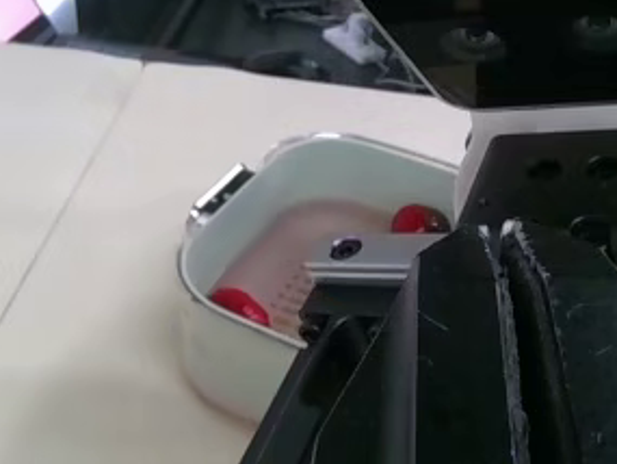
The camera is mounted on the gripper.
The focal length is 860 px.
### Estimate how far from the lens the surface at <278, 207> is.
Somewhere near 45.0 centimeters.

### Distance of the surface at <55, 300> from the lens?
Close to 44.6 centimeters.

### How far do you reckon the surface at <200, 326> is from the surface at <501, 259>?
29.0 centimeters

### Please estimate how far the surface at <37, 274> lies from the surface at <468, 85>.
Around 36.8 centimeters.

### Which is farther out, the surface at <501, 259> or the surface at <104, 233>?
The surface at <104, 233>, I'd say.

